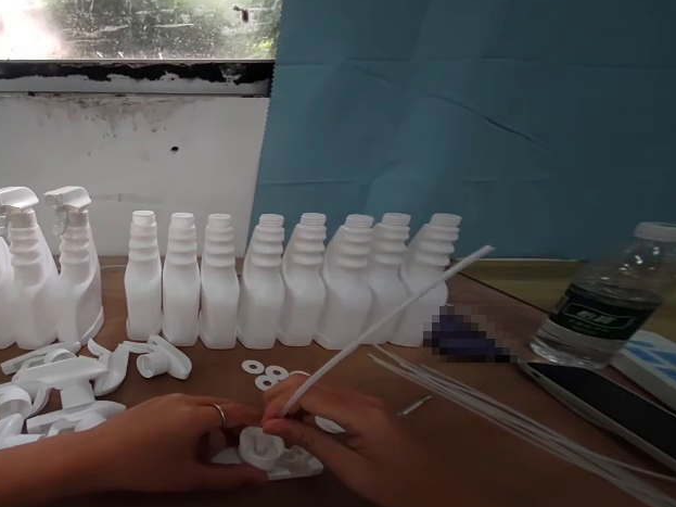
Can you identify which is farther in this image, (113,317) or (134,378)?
(113,317)

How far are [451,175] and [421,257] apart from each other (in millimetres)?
383

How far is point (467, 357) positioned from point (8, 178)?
0.828 meters

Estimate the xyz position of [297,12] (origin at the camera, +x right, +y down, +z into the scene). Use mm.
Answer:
(-56, -507, 578)

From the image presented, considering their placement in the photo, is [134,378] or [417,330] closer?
[134,378]

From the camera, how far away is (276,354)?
1.484ft

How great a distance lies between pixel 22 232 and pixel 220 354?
306 mm

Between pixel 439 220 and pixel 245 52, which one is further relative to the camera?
pixel 245 52

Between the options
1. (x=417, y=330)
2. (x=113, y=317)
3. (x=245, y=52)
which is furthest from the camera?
(x=245, y=52)

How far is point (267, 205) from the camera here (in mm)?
722

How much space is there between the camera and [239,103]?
0.599 meters

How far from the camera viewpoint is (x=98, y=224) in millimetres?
594

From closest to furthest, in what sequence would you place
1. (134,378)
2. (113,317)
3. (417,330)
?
(134,378) < (113,317) < (417,330)

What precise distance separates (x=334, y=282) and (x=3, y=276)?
39.8cm

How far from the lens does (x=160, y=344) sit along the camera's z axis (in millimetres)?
376

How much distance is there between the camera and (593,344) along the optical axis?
605 millimetres

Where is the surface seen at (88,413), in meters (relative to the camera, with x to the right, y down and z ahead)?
(-0.199, 0.191, 0.248)

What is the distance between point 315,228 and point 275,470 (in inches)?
11.83

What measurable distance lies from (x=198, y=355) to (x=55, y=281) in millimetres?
213

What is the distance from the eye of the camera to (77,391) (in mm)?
266

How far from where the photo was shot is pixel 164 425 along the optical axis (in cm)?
21.9

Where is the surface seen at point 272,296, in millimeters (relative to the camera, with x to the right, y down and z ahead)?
(-71, 69, 431)

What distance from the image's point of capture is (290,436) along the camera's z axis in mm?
249
